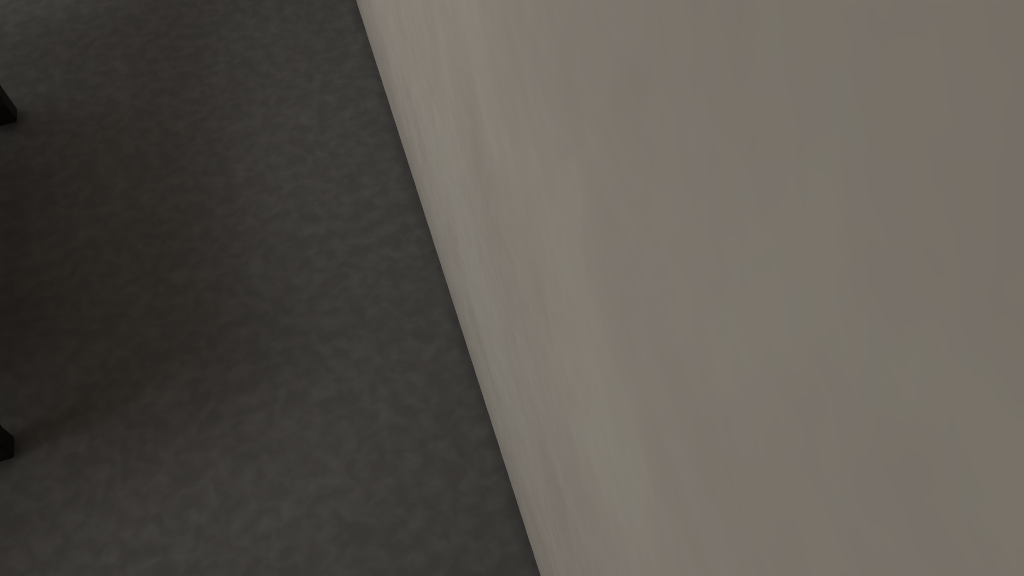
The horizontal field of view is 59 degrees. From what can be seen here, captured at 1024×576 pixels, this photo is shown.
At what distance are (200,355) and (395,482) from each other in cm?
70.6

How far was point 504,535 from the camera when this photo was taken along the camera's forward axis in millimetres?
2257

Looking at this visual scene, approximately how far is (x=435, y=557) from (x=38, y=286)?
150.7 cm

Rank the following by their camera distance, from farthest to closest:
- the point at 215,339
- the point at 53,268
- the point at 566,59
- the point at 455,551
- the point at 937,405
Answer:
the point at 53,268
the point at 215,339
the point at 455,551
the point at 566,59
the point at 937,405

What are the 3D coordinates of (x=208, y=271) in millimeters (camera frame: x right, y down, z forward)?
(-919, -50, 2757)

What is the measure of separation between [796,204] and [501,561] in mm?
2018

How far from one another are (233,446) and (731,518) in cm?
211.6

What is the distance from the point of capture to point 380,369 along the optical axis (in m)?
2.538

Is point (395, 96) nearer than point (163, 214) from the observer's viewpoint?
Yes

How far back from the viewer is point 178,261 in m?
2.784

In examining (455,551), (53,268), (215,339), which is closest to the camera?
(455,551)

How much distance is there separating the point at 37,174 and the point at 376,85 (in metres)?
1.158

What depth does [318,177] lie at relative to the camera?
2945 millimetres

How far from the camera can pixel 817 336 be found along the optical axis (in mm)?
346

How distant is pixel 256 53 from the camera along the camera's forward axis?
10.801 feet

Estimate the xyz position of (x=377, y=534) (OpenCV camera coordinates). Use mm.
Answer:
(-336, 616, 2275)

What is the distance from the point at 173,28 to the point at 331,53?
636mm

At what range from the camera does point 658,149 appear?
46.9 cm

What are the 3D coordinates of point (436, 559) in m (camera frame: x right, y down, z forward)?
(-0.185, 0.666, 2.233)

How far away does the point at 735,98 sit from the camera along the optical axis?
360 mm

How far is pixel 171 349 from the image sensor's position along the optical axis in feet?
8.558

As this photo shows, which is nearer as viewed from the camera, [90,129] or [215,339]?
[215,339]

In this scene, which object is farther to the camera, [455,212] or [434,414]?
[434,414]
